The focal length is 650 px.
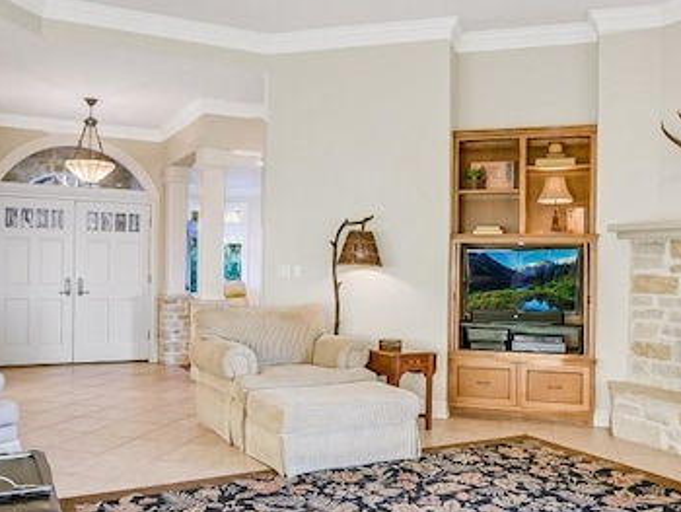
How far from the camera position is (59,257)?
808cm

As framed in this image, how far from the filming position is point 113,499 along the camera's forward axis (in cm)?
333

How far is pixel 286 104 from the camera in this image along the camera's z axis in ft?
18.4

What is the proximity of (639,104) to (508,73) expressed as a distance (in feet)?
3.53

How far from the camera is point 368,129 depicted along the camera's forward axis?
17.9ft

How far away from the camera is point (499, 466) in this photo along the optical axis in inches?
157

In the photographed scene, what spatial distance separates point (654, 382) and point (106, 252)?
21.2ft

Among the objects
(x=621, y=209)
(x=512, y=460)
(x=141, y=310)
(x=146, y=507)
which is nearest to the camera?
(x=146, y=507)

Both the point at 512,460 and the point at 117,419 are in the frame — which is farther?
the point at 117,419

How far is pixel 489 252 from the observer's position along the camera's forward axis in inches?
214

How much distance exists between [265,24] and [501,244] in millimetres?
2637

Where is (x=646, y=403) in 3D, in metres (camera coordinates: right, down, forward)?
(2.14, 1.03, 4.53)

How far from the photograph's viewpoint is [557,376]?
5125mm

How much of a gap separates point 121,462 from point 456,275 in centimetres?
289

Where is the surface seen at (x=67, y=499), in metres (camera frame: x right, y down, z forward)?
(-1.40, 1.25, 3.32)

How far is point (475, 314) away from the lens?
542 cm

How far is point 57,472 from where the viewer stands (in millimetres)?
3779

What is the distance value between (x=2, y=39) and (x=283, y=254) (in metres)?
2.73

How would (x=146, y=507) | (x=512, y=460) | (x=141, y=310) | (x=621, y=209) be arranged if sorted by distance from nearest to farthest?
(x=146, y=507) < (x=512, y=460) < (x=621, y=209) < (x=141, y=310)

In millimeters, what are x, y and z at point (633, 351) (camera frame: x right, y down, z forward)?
(2229, 727, 4949)

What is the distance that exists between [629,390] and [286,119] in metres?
3.43

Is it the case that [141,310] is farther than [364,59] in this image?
Yes

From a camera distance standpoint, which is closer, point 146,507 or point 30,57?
point 146,507
